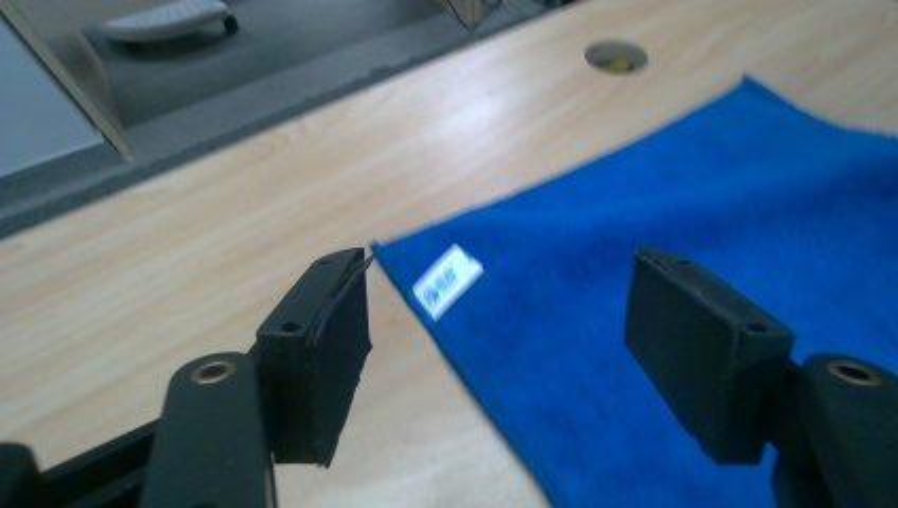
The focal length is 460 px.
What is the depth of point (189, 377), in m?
0.07
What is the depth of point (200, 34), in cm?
159.6
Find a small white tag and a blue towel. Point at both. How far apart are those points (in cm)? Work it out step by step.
Small white tag: at (450, 276), depth: about 23.6 cm
Blue towel: at (757, 189), depth: about 25.6 cm
Gap in the image plane: about 17.9 cm
Depth gap = 25.6 - 23.6 = 2.0 cm
Distance = sqrt(gap in the image plane^2 + depth gap^2) = sqrt(17.9^2 + 2.0^2) = 18.0 cm
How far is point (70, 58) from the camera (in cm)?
113.4
